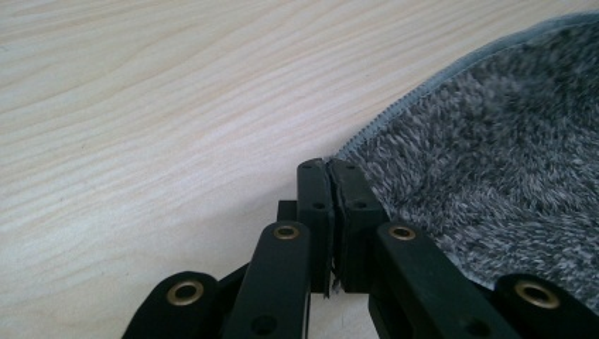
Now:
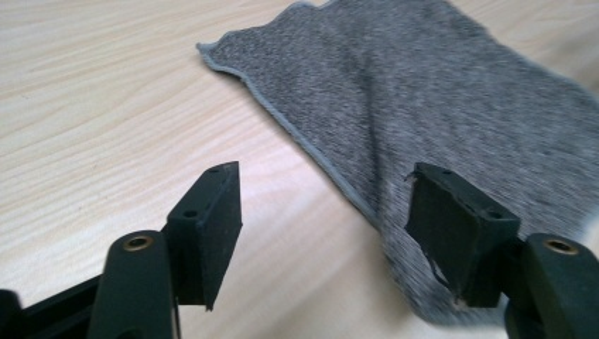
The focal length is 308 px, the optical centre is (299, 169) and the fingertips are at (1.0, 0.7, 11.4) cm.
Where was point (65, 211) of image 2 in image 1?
[44, 200]
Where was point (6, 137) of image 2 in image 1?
out of view
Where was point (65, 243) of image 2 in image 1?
[41, 243]
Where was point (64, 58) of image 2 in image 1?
[54, 2]
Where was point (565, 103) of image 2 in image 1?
out of view
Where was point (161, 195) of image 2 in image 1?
[161, 190]
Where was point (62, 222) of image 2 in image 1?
[40, 215]
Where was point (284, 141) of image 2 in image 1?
[314, 132]
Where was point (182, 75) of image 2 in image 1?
[197, 36]
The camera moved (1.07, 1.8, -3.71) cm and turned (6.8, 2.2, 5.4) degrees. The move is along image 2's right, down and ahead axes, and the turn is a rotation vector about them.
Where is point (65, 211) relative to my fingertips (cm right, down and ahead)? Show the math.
Match in image 1: (44, 200)
Lens distortion: small
With the camera's turn undone = (44, 200) rotated by (-6.8, -2.2, -5.4) degrees = (23, 265)
Disparity in y = 265 - 211 = 54 px
Pixels from centre = 265 - 169 = 96 px
Depth = (focal length * move down - pixels from centre * move ahead) / disparity = (308 * 1.8 - 96 * (-3.71)) / 54 = (554.4 - (-356.16)) / 54 = 910.56 / 54 = 16.9 cm
Right of the camera ≈ -13.0 cm
Down from the camera ≈ 2.3 cm
From the fingertips = (right, down, depth) - fingertips = (-13.0, 2.3, 16.9) - (1.0, 0.7, 11.4) = (-14.0, 1.6, 5.5) cm
Is that point where the fingertips would close? no
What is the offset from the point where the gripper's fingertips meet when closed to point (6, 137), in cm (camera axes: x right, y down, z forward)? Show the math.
Match in image 1: out of view, so can't triangulate
Estimated depth ≈ 18.7 cm
Right of the camera ≈ -18.0 cm
Down from the camera ≈ -2.0 cm
From the fingertips = (right, down, depth) - fingertips = (-18.0, -2.0, 18.7) - (1.0, 0.7, 11.4) = (-19.0, -2.7, 7.3) cm
Is that point where the fingertips would close? no
